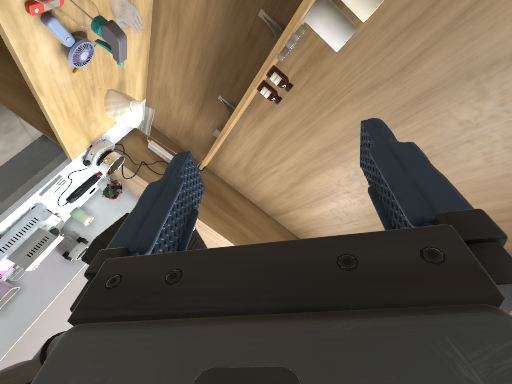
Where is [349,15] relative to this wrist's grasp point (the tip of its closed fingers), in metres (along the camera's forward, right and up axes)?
(0.529, 0.235, 0.444)

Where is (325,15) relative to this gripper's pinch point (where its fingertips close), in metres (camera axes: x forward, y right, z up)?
(0.457, 0.152, 0.394)

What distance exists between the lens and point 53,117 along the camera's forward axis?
0.897m

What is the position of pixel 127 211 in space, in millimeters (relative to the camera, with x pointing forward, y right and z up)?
(1831, -907, -138)

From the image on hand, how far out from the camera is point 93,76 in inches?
36.83

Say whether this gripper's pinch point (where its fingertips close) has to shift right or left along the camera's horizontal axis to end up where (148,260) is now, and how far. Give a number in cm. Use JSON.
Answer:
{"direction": "left", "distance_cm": 4.2}

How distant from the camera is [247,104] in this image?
1.031m

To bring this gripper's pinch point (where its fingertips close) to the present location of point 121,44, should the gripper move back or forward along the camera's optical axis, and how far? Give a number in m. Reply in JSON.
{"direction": "forward", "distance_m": 0.378}

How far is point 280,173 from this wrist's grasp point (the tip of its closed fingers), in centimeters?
123.9

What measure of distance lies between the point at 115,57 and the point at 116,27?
0.217ft

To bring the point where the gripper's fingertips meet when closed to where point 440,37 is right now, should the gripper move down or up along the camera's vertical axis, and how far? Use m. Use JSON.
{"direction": "up", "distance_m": 0.352}

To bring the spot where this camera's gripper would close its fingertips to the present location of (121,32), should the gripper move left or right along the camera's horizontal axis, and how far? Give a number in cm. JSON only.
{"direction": "left", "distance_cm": 28.1}

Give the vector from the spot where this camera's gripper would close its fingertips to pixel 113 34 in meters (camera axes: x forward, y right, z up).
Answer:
(0.360, -0.292, 0.291)

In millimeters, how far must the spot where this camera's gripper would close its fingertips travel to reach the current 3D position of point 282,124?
991

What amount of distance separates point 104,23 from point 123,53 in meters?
0.062

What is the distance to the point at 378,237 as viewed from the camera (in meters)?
0.063

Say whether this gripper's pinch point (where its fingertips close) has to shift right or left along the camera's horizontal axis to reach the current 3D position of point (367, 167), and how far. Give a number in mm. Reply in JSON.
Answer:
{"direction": "right", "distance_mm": 46}

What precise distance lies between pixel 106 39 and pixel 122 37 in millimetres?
39

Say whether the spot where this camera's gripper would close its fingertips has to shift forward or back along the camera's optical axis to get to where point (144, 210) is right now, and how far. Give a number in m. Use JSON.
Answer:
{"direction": "back", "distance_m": 0.041}

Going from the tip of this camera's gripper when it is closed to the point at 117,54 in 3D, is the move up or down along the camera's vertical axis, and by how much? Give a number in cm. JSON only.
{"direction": "up", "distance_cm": 27.3}
